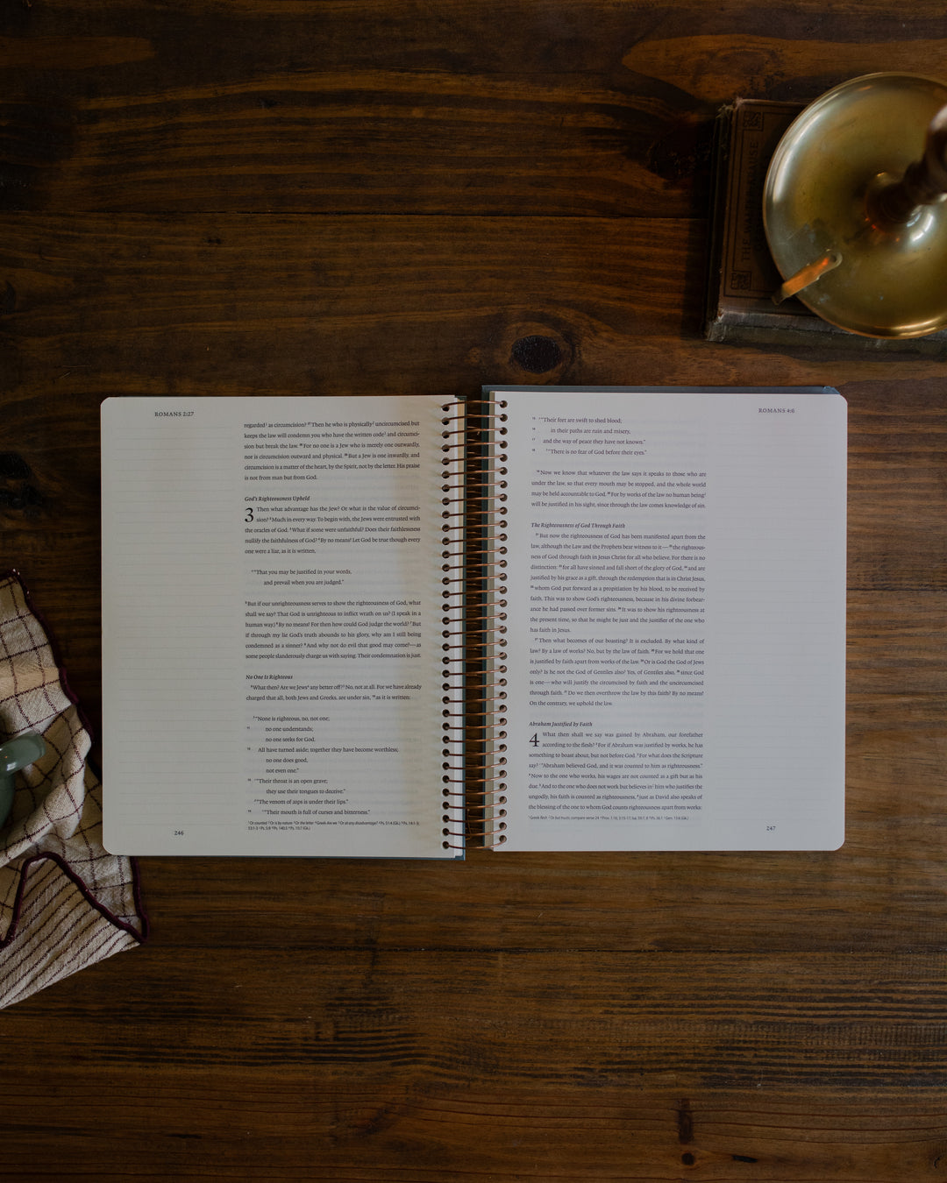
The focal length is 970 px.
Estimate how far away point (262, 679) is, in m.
0.487
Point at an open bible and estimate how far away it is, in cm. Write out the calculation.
Pixel: (475, 624)
Opposite edges: (108, 624), (842, 618)
Apparent size = sqrt((842 - 108)^2 + (624 - 618)^2) = 734 px
Real size: about 36.6 cm
Distance from the camera = focal length * real size / apparent size = 970 * 36.6 / 734 = 48.4 cm
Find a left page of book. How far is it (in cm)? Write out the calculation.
Pixel: (276, 627)
Opposite edges: (269, 400), (287, 854)
Apparent size = sqrt((287 - 269)^2 + (854 - 400)^2) = 454 px
Real size: about 22.7 cm
Distance from the camera = focal length * real size / apparent size = 970 * 22.7 / 454 = 48.5 cm
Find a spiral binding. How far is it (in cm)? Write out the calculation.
Pixel: (452, 622)
Opposite edges: (452, 402), (452, 849)
Apparent size = 849 - 402 = 447 px
Real size: about 22.1 cm
Distance from the camera = focal length * real size / apparent size = 970 * 22.1 / 447 = 48.0 cm
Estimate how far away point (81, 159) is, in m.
0.484
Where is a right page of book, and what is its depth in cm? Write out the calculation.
Pixel: (675, 619)
Opposite edges: (668, 849), (679, 392)
Apparent size = sqrt((679 - 668)^2 + (849 - 392)^2) = 457 px
Real size: about 22.8 cm
Distance from the camera = focal length * real size / apparent size = 970 * 22.8 / 457 = 48.4 cm
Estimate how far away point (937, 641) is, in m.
0.491
